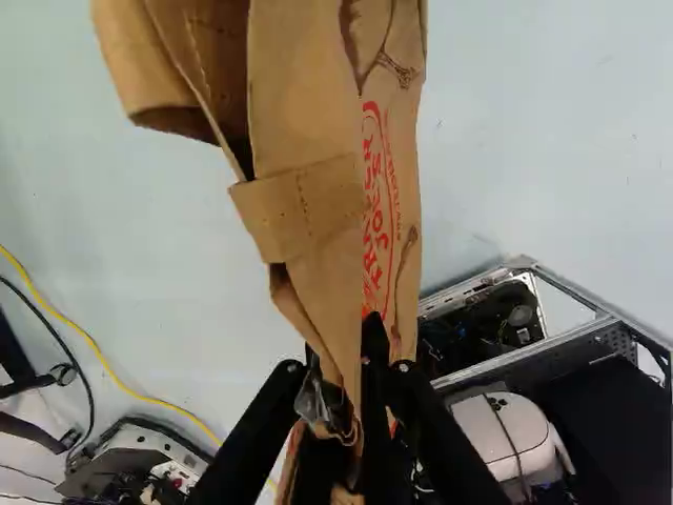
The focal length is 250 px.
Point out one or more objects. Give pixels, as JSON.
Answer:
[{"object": "bag", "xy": [390, 210]}]

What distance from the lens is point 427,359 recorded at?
1.962ft

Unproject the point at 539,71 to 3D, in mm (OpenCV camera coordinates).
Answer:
(404, -400, 513)

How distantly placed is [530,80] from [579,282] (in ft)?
1.765

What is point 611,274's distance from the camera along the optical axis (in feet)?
2.232

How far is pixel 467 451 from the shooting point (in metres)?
0.089

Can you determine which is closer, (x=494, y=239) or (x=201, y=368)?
(x=494, y=239)

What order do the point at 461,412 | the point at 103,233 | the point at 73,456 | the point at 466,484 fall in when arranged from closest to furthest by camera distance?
the point at 466,484, the point at 461,412, the point at 103,233, the point at 73,456

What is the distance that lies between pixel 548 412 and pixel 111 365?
1.171m

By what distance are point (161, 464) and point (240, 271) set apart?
0.756 meters

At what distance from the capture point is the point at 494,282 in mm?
607

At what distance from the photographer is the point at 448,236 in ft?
2.137

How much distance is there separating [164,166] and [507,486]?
85.5 cm

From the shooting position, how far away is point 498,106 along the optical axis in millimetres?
541

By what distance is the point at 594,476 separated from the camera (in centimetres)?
29.1

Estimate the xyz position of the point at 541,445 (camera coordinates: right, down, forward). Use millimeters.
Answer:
(230, 217, 291)

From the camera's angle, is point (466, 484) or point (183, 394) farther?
point (183, 394)

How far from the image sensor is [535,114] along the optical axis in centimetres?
54.4
